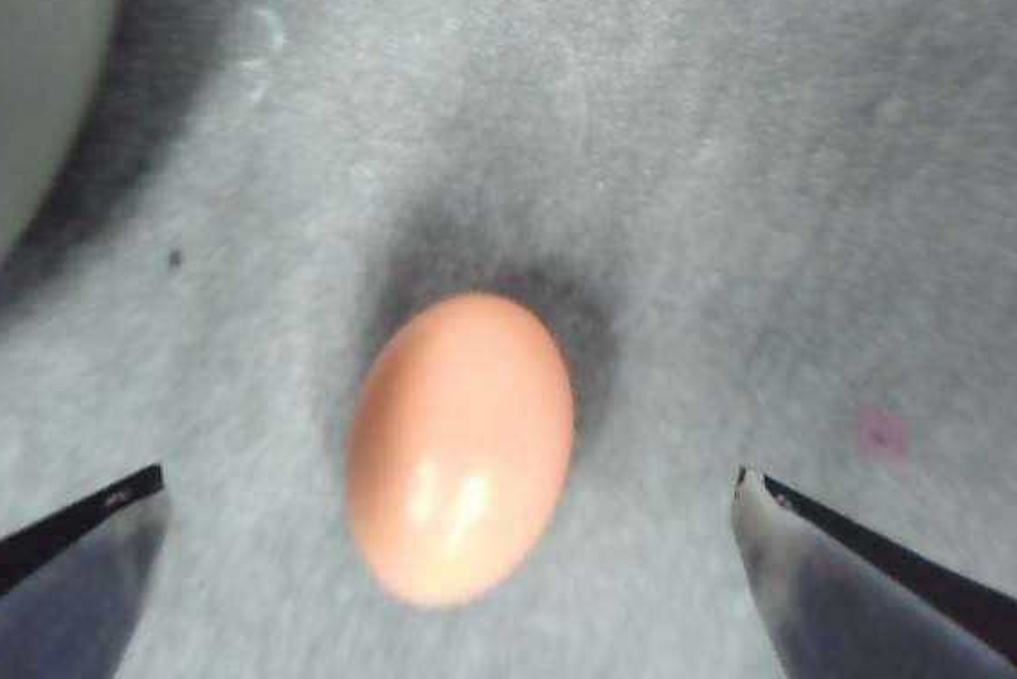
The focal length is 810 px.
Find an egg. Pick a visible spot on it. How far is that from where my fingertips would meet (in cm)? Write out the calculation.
Where the fingertips would meet: pixel (454, 487), depth ~ 13.4 cm
Egg: pixel (459, 447), depth ~ 14.8 cm
Ahead = object depth - fingertip depth = 14.8 - 13.4 = 1.4 cm
Right of the fingertips ~ 0.1 cm
Down from the fingertips ~ -0.4 cm
Distance = sqrt(ahead**2 + right**2 + down**2) = sqrt(1.4**2 + 0.1**2 + (-0.4)**2) = 1.5 cm
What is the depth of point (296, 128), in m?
0.191
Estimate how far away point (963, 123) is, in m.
0.173
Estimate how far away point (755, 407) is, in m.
0.174
